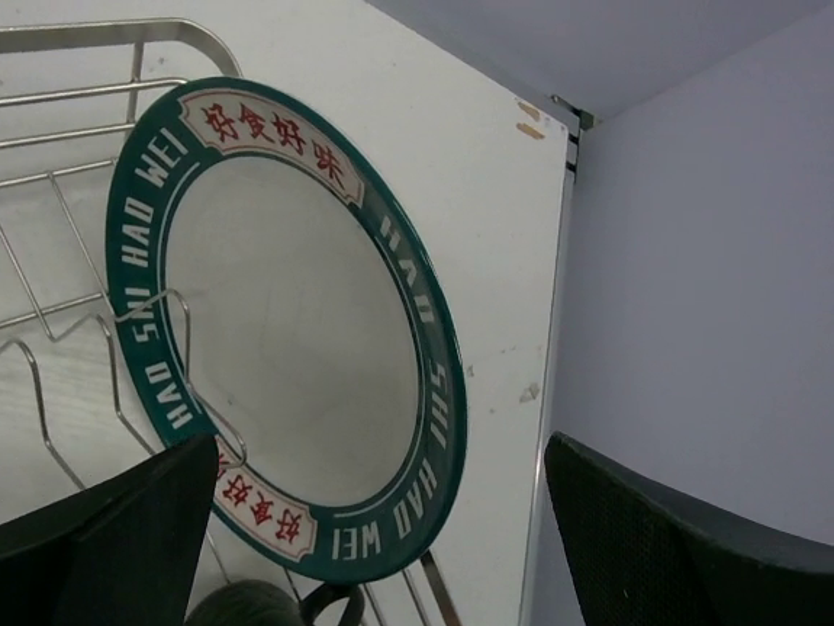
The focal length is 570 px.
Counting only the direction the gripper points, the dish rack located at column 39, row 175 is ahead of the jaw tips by 15.4 centimeters.
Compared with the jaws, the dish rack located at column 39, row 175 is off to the left.
